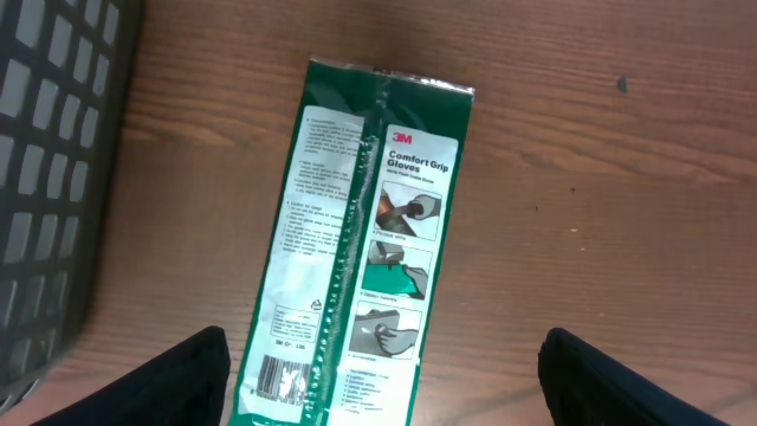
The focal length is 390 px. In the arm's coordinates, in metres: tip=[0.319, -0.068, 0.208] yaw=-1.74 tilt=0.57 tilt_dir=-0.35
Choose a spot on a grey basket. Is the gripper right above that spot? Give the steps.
Grey basket: at (66, 37)
Where the gripper would land: (349, 282)
Error right in the image ≈ -0.166 m
Error up in the image ≈ 0.144 m
Image right, in the arm's axes = (cos(yaw), sin(yaw)) = (cos(-1.74), sin(-1.74)) = (-0.168, -0.986)
Image up, in the arm's axes = (-sin(yaw), cos(yaw)) = (0.986, -0.168)
Move = error right × image right + error up × image up = -0.166 × (-0.168, -0.986) + 0.144 × (0.986, -0.168) = (0.170, 0.139) m
Goal = tip + move = (0.319, -0.068) + (0.170, 0.139) = (0.489, 0.071) m
Distance to move = √(0.170² + 0.139²) = 0.220 m
Lined up (within 0.02 m)? 0.220 ≥ 0.02, so no
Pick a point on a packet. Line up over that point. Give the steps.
Packet: at (329, 372)
Where the gripper would land: (349, 282)
Error right in the image ≈ -0.014 m
Error up in the image ≈ -0.069 m
Image right, in the arm's axes = (cos(yaw), sin(yaw)) = (cos(-1.74), sin(-1.74)) = (-0.168, -0.986)
Image up, in the arm's axes = (-sin(yaw), cos(yaw)) = (0.986, -0.168)
Move = error right × image right + error up × image up = -0.014 × (-0.168, -0.986) + (-0.069) × (0.986, -0.168) = (-0.066, 0.025) m
Goal = tip + move = (0.319, -0.068) + (-0.066, 0.025) = (0.253, -0.043) m
Distance to move = √((-0.066)² + 0.025²) = 0.071 m
Lined up before the move (within 0.02 m)? 0.071 ≥ 0.02, so no
